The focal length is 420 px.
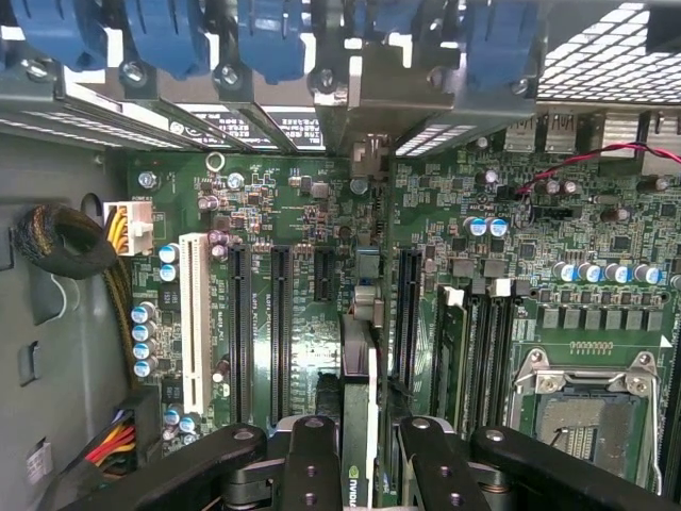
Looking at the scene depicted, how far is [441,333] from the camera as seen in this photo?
206 millimetres

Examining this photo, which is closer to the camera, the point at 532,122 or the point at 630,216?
the point at 532,122

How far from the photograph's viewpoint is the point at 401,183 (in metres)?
0.20

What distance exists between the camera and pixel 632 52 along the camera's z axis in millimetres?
106

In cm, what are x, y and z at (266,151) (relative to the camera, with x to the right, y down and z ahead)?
(-3.4, -5.0, 19.3)

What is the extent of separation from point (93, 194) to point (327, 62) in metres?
0.14

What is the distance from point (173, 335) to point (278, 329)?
0.05 metres

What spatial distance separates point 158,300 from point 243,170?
0.249 ft

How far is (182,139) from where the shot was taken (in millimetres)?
161

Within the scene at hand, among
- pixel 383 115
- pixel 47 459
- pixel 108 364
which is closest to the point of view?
pixel 383 115

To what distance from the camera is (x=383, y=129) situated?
0.12 meters

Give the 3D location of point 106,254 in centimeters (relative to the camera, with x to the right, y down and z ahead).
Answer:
(-9.1, -0.2, 16.3)

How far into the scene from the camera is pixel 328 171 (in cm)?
19.8

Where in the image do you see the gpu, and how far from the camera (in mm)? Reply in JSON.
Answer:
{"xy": [360, 410], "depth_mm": 137}

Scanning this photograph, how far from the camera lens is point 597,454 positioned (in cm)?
21.7

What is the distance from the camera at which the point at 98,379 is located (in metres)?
0.19

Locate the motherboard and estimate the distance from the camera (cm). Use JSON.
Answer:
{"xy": [320, 224], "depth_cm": 20.1}

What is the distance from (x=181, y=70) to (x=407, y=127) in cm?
6.1

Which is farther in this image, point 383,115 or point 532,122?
point 532,122
